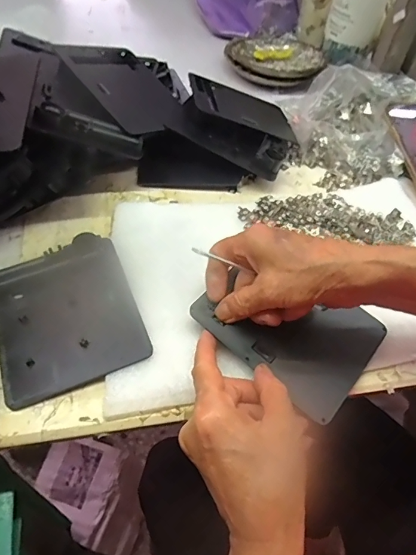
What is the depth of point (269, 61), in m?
0.61
